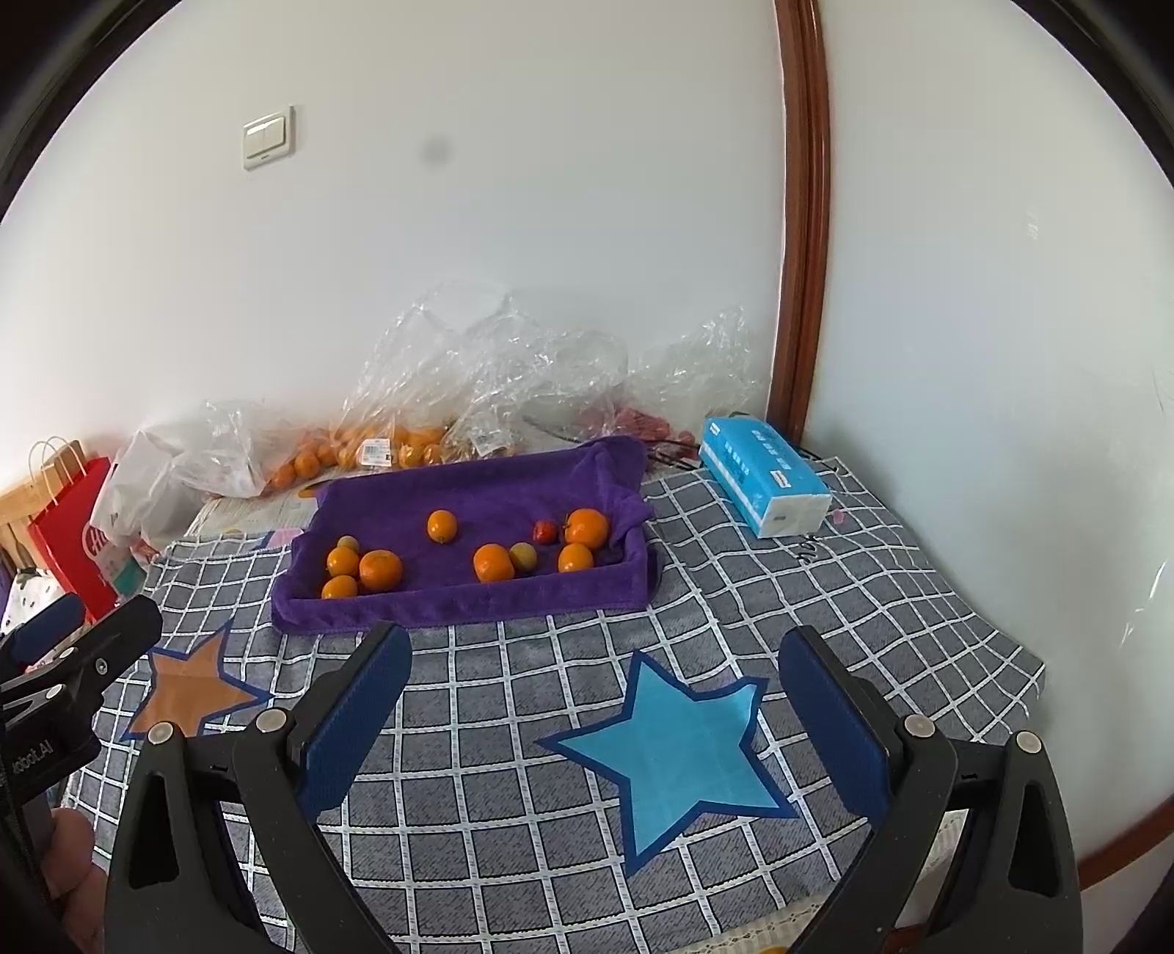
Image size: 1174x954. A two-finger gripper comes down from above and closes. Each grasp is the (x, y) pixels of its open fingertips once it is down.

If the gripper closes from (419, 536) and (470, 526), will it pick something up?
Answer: Yes

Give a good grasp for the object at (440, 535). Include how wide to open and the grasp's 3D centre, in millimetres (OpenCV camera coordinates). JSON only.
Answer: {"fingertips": [[426, 551], [459, 518]], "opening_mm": 59, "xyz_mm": [-156, 35, 442]}

